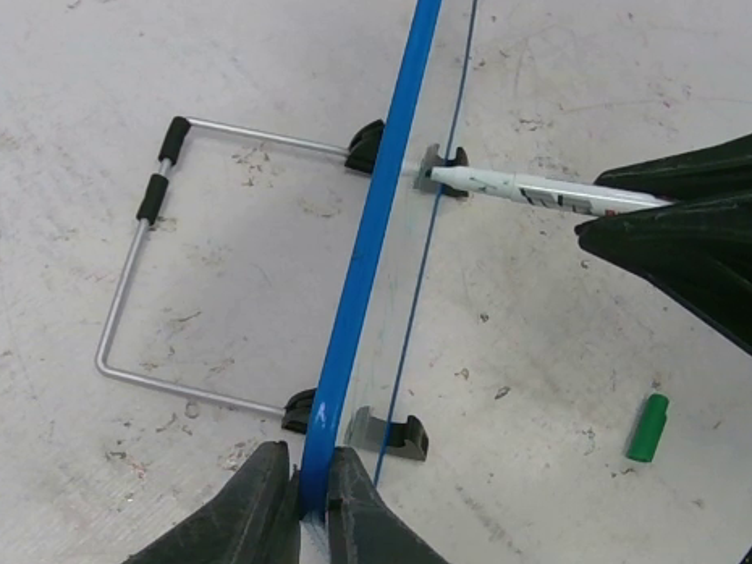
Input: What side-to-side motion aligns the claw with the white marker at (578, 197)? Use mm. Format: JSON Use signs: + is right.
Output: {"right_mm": 88}
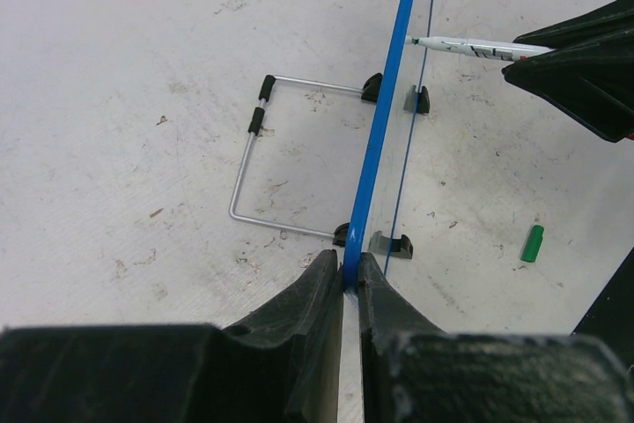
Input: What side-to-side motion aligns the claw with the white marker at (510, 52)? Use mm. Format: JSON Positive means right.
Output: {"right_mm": 92}
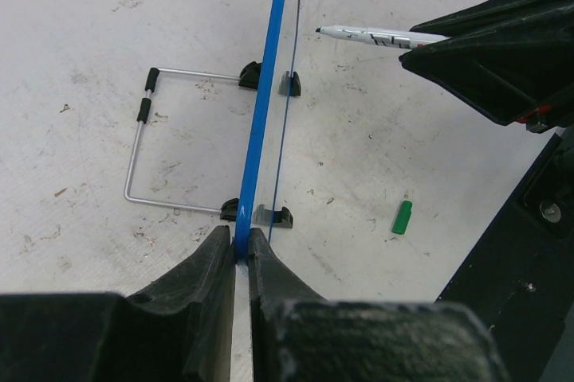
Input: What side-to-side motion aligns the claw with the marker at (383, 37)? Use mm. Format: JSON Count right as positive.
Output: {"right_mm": 87}
